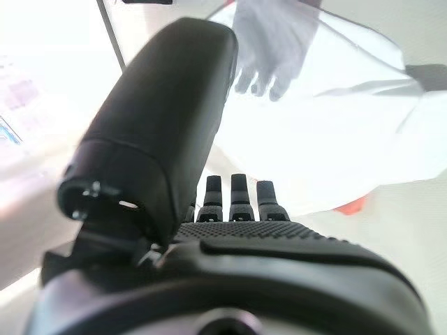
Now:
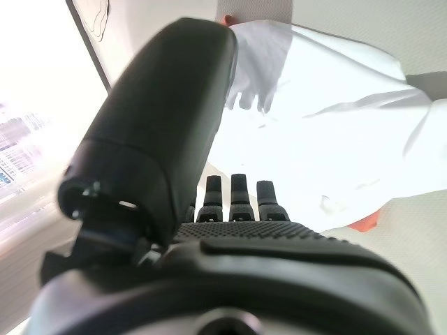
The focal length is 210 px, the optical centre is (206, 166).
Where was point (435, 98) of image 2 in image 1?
[428, 90]
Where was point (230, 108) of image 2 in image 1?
[235, 86]
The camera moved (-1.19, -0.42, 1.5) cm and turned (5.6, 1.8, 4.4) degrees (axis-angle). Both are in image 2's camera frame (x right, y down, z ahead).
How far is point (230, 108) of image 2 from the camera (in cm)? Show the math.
Match in image 1: (235, 86)
Lens distortion: small
With the camera's turn undone = (235, 86) rotated by (-5.6, -1.8, -4.4) degrees = (222, 107)
Shift in x = 222 - 230 = -8 px, too small to triangulate
Depth by eye ~ 34.6 cm
